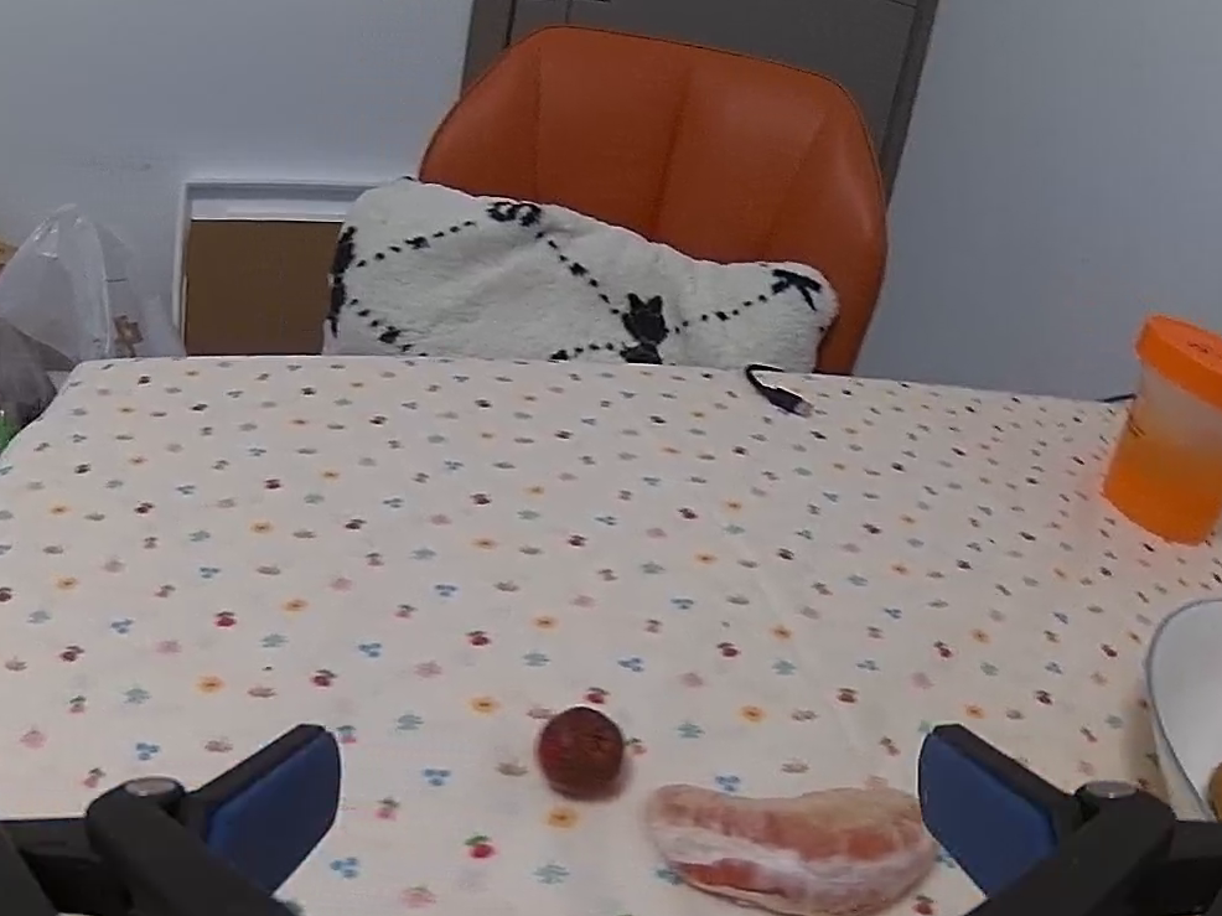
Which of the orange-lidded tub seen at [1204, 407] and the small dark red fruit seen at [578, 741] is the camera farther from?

The more distant is the orange-lidded tub.

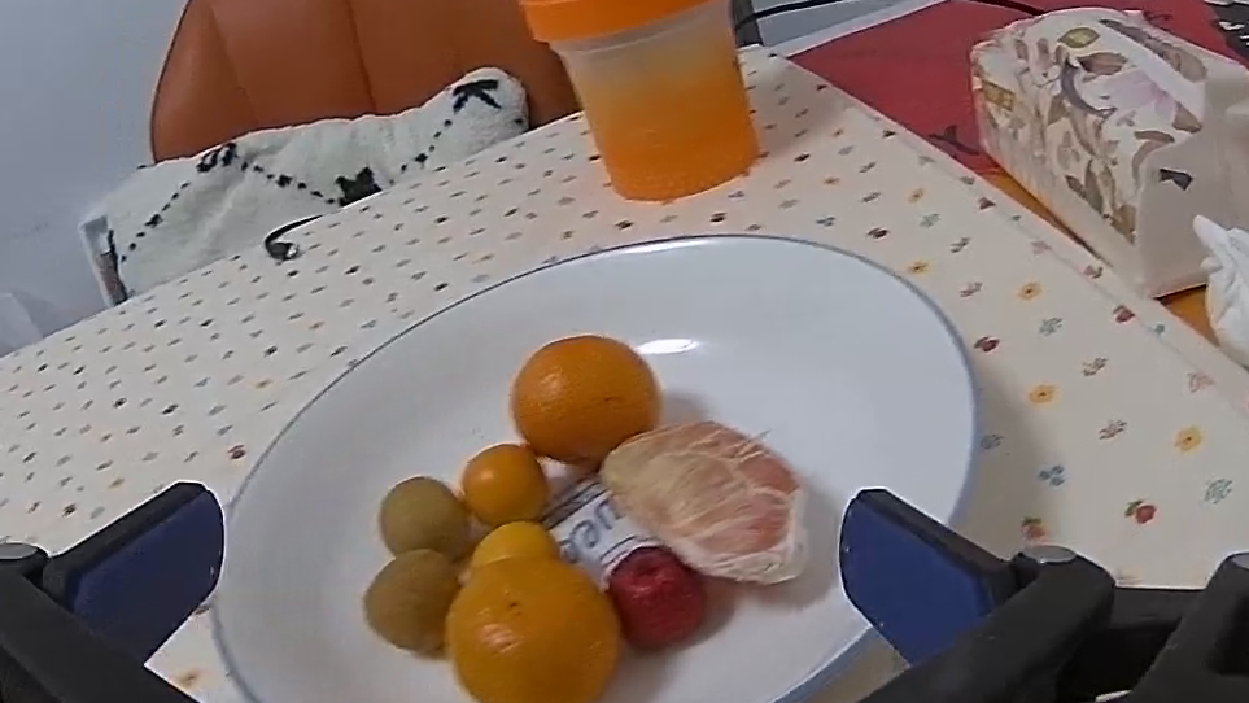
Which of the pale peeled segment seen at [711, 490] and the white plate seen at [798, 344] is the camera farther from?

The more distant is the white plate.

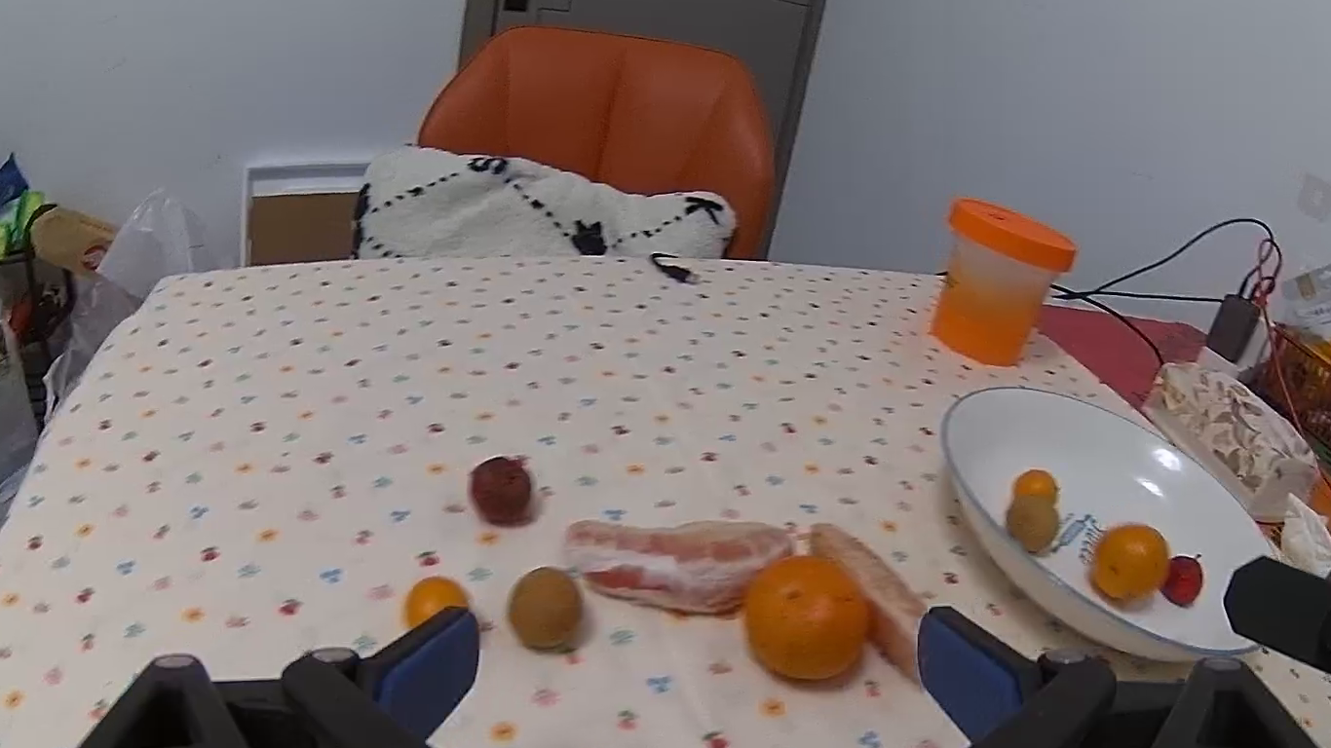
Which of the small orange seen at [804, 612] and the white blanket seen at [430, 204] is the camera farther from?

The more distant is the white blanket.

